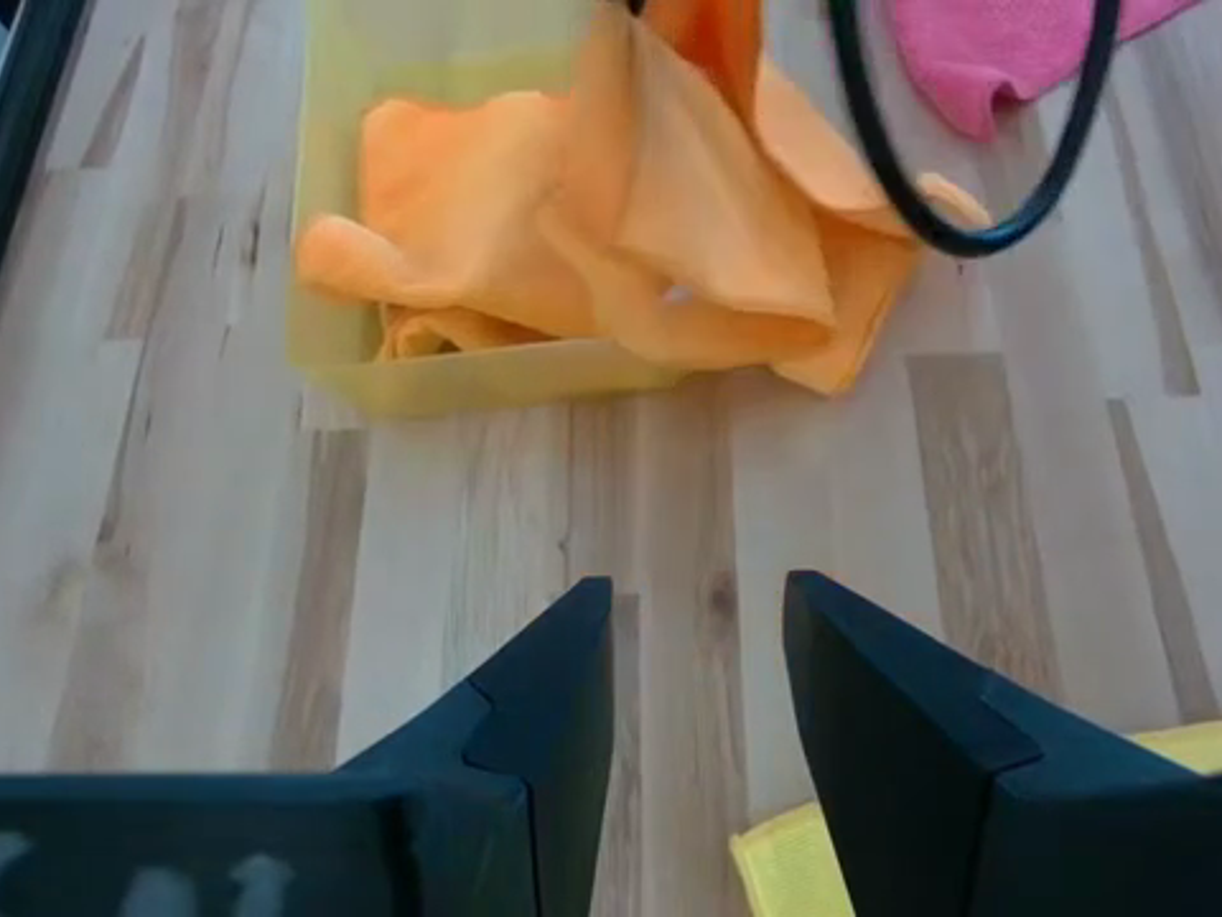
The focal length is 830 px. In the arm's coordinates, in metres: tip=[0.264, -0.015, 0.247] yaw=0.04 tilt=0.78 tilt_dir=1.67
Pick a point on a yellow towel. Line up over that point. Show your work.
Yellow towel: at (782, 852)
Going straight down, the gripper lands at: (681, 767)
Offset right in the picture ≈ 0.039 m
Offset up in the picture ≈ -0.032 m
Picture right, in the arm's axes = (cos(yaw), sin(yaw)) = (cos(0.04), sin(0.04)) = (0.999, 0.040)
Picture up, in the arm's axes = (-sin(yaw), cos(yaw)) = (-0.040, 0.999)
Move = offset right × picture right + offset up × picture up = 0.039 × (0.999, 0.040) + (-0.032) × (-0.040, 0.999) = (0.040, -0.030) m
Target = tip + move = (0.264, -0.015) + (0.040, -0.030) = (0.304, -0.045) m
Length of the move = √(0.040² + (-0.030)²) = 0.050 m
Already lined up (within 0.02 m)? 0.050 ≥ 0.02, so no
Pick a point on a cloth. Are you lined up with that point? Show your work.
Cloth: at (647, 212)
Going straight down, the gripper lands at: (681, 767)
Offset right in the picture ≈ -0.009 m
Offset up in the picture ≈ 0.187 m
Picture right, in the arm's axes = (cos(yaw), sin(yaw)) = (cos(0.04), sin(0.04)) = (0.999, 0.040)
Picture up, in the arm's axes = (-sin(yaw), cos(yaw)) = (-0.040, 0.999)
Move = offset right × picture right + offset up × picture up = -0.009 × (0.999, 0.040) + 0.187 × (-0.040, 0.999) = (-0.016, 0.186) m
Target = tip + move = (0.264, -0.015) + (-0.016, 0.186) = (0.248, 0.171) m
Length of the move = √((-0.016)² + 0.186²) = 0.187 m
Lined up (within 0.02 m)? 0.187 ≥ 0.02, so no
